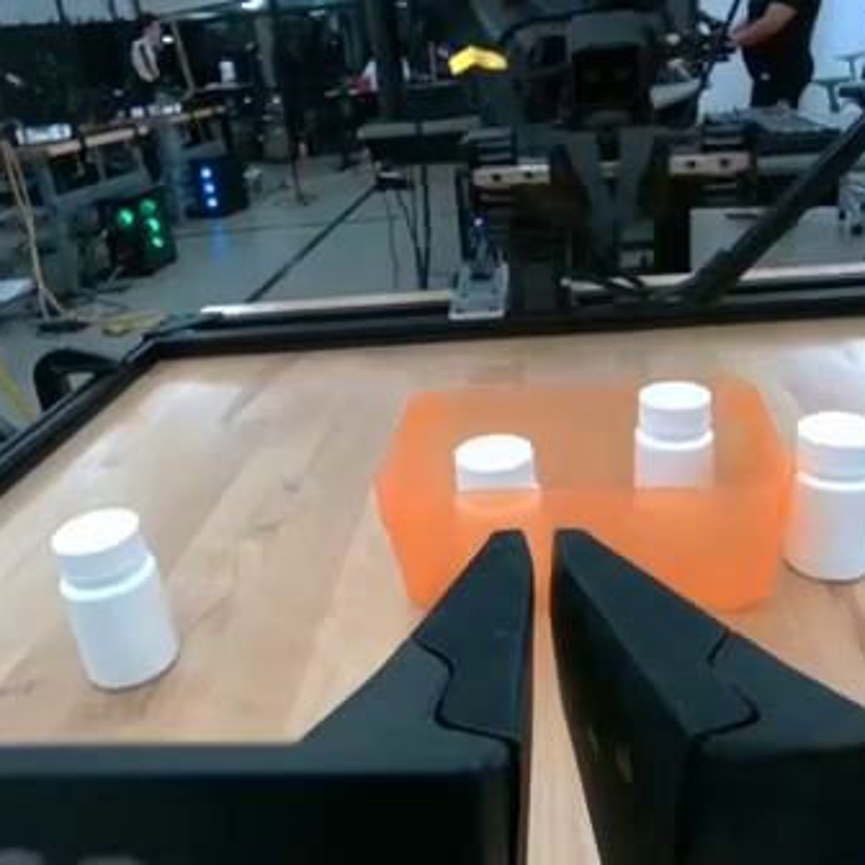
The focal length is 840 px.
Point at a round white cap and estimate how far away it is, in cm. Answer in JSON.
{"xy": [490, 456], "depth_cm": 37.4}
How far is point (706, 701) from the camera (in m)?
0.063
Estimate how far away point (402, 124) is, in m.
1.343
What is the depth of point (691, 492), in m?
0.341
